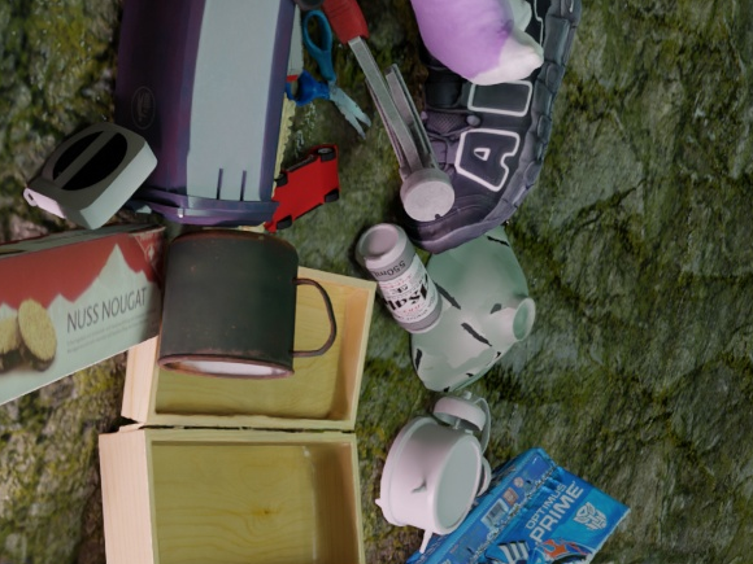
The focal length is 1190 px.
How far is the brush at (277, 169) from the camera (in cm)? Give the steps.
Edge pixels: (294, 102), (196, 225)
Physical span across the line of sight ≈ 10.6 cm
Span in the image = √((294 − 196)² + (225 − 102)²) = 157 px
Distance from the camera = focal length × physical span / span in the image = 1190 × 10.6 / 157 = 80.3 cm
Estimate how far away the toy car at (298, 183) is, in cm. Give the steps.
Edge pixels: (335, 146), (267, 231)
Physical span across the line of sight ≈ 7.9 cm
Span in the image = √((335 − 267)² + (231 − 146)²) = 109 px
Distance from the camera = focal length × physical span / span in the image = 1190 × 7.9 / 109 = 86.2 cm
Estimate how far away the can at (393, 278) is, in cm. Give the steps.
Edge pixels: (368, 228), (431, 327)
Physical span across the line of sight ≈ 9.7 cm
Span in the image = √((431 − 368)² + (327 − 228)²) = 117 px
Distance from the camera = focal length × physical span / span in the image = 1190 × 9.7 / 117 = 98.7 cm
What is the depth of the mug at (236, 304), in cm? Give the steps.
Edge pixels: (162, 305), (333, 305)
Physical span across the line of sight ≈ 10.6 cm
Span in the image = 333 − 162 = 171 px
Distance from the camera = focal length × physical span / span in the image = 1190 × 10.6 / 171 = 73.8 cm
